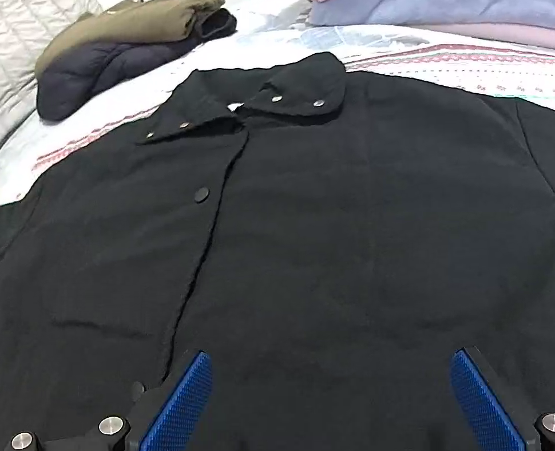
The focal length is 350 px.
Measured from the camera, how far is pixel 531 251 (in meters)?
0.163

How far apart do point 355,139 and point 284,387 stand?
0.643 ft

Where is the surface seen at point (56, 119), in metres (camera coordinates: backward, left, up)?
(-0.719, 0.555, 0.267)

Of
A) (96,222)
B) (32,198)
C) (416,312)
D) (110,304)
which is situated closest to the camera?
(416,312)

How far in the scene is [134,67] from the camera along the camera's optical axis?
70.8cm

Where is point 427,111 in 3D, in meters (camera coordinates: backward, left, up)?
(-0.276, -0.127, 0.102)

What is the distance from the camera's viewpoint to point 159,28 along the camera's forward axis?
27.14 inches

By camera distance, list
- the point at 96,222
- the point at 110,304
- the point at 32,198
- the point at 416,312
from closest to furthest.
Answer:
the point at 416,312 < the point at 110,304 < the point at 96,222 < the point at 32,198

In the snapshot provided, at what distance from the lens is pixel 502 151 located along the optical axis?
0.223m

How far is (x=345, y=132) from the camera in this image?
0.282m

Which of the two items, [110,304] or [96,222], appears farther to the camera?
[96,222]

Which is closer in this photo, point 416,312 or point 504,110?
point 416,312

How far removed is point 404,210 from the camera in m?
0.211

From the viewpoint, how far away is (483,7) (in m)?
0.415

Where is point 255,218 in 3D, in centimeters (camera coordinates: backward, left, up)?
(-23.8, 1.5, 0.5)

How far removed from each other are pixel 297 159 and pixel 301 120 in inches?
2.58

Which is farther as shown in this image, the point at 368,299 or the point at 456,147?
the point at 456,147

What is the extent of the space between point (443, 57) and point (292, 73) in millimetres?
236

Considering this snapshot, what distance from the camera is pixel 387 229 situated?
203 mm

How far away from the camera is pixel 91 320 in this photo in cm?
22.1

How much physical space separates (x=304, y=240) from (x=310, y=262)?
1.7 centimetres

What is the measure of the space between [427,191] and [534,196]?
0.076 m

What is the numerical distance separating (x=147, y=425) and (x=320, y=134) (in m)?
0.257
